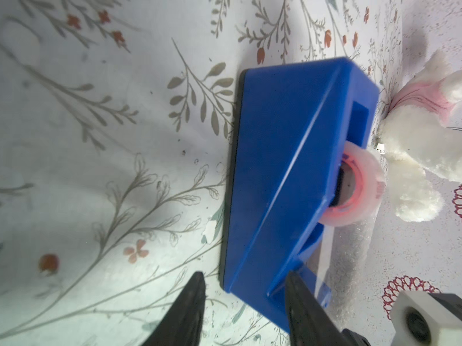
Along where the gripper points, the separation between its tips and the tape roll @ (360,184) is 2.7 cm.
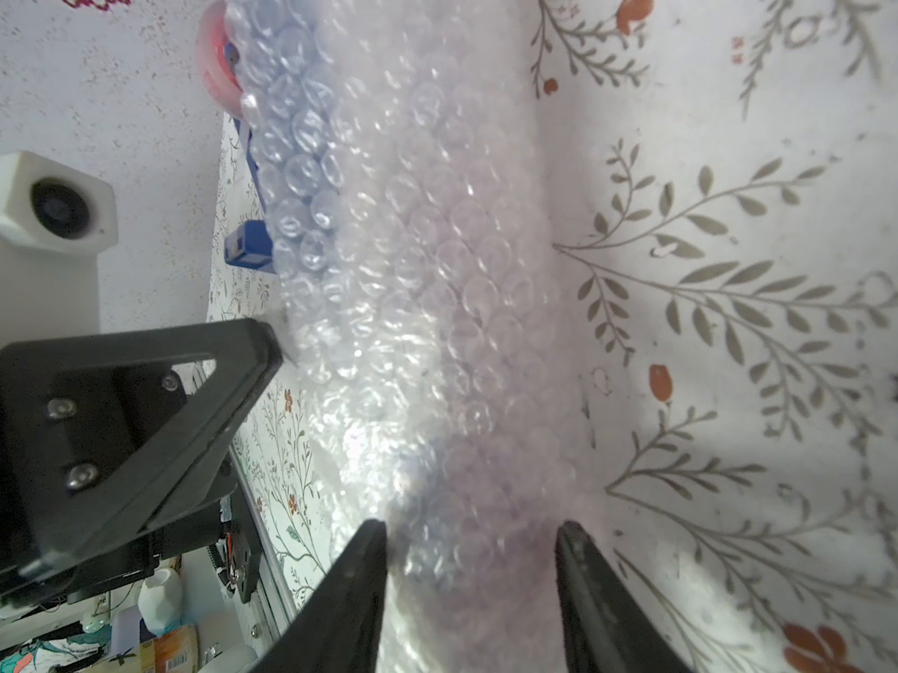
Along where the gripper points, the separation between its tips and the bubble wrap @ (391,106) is 4.8 cm.
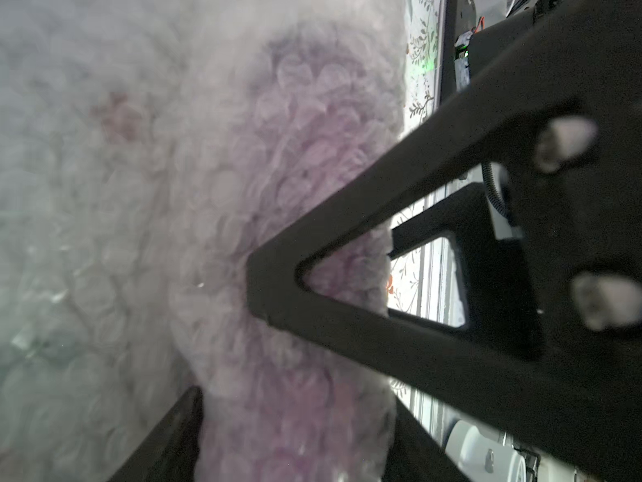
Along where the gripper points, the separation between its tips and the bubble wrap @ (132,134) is 1.5 cm.
